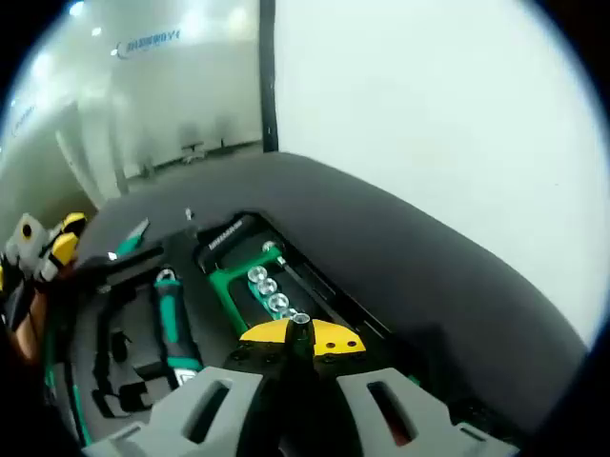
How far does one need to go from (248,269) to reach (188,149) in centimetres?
373.6

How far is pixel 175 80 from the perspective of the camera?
7.298ft

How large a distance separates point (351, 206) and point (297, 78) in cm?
46.2

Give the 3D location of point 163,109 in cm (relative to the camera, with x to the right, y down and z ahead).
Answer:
(-240.9, -203.7, 242.5)

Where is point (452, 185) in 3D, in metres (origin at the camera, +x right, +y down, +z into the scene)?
(0.258, -0.073, 0.274)

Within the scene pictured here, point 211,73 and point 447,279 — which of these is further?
point 211,73

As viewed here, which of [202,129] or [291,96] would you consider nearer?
[291,96]

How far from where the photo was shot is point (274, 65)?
21.75 inches

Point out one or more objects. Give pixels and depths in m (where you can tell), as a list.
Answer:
- green-handled driver (170, 319): 0.121 m
- small shiny socket (300, 319): 0.116 m
- green holder (222, 288): 0.155 m
- toolbox (113, 314)

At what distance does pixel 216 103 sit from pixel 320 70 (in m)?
3.269

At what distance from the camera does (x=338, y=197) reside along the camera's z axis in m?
0.367

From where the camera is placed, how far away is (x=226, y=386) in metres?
0.048

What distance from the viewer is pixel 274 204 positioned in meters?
0.350

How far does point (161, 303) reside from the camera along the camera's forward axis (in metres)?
0.132

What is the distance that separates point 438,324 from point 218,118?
12.328ft

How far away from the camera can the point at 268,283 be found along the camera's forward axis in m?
0.158

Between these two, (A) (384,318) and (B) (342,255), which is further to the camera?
(B) (342,255)

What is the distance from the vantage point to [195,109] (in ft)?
8.765
